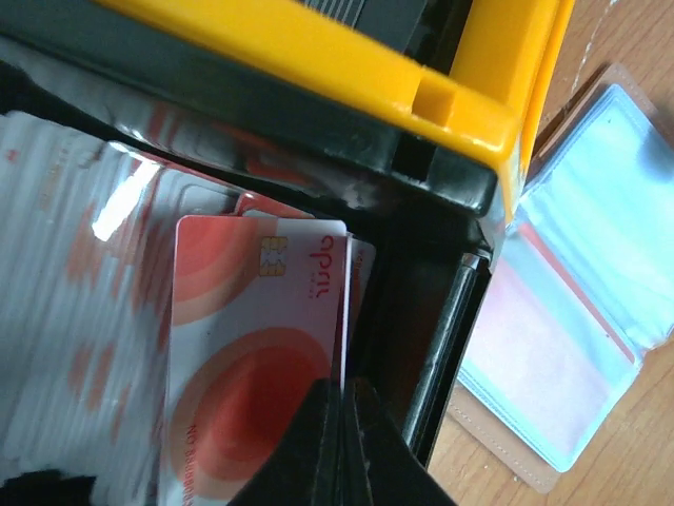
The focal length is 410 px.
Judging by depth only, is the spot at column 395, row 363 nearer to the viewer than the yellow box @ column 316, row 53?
no
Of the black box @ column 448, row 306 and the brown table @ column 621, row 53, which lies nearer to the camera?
The black box is closer to the camera.
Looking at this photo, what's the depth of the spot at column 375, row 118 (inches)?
It's 2.7 in away.
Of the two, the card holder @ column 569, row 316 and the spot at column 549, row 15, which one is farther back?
The card holder @ column 569, row 316, I'd say.
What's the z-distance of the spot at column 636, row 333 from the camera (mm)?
It's 176 mm away.
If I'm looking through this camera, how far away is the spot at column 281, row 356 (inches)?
It's about 4.0 in away.
